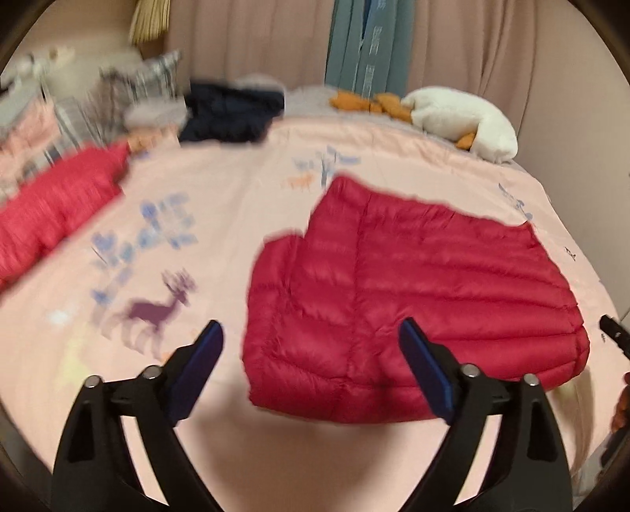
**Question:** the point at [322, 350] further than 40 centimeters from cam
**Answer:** no

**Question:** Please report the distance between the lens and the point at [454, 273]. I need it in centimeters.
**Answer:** 18 centimeters

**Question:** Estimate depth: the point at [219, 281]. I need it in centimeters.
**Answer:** 26 centimeters

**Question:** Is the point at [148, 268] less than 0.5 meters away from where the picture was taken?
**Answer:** yes

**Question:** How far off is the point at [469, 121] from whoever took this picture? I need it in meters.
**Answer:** 0.62 meters

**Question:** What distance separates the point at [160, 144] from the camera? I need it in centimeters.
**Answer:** 57 centimeters

